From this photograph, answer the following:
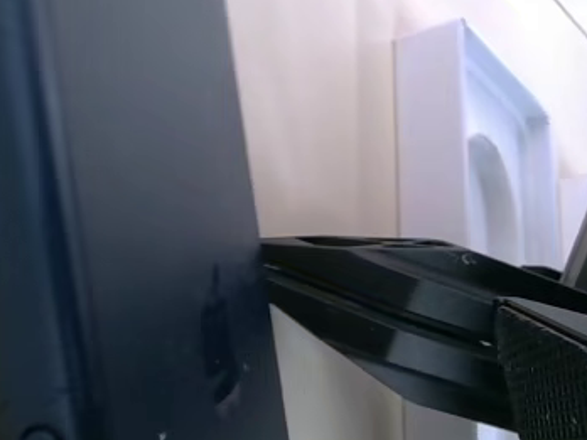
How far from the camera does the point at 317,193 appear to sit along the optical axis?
0.158m

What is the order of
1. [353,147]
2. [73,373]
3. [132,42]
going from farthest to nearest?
[353,147], [132,42], [73,373]

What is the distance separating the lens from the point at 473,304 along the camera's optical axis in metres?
0.126

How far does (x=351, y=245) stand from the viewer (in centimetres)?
13.0

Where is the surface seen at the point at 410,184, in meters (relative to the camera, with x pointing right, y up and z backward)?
(0.033, 0.010, -0.196)

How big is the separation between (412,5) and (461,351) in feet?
0.442

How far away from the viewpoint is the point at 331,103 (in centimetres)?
17.0

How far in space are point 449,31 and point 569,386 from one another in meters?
0.141

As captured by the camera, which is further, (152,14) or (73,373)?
(152,14)

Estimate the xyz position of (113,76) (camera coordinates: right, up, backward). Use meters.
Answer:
(-0.020, 0.016, -0.073)

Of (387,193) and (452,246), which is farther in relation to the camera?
(387,193)

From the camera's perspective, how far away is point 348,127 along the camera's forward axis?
0.176m

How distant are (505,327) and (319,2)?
0.334ft

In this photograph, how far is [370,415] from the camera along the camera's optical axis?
0.168 metres

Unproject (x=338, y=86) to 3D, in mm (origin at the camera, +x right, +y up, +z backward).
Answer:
(11, 34, -175)

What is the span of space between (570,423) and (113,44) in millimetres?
68

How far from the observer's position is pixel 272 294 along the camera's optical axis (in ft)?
0.406

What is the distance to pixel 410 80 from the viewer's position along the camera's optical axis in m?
0.203

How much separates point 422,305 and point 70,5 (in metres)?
0.084

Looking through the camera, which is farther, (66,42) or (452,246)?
(452,246)

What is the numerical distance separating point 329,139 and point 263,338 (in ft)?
0.223

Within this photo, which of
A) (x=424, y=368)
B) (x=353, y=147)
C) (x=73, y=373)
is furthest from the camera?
(x=353, y=147)

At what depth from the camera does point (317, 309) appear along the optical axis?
0.124m
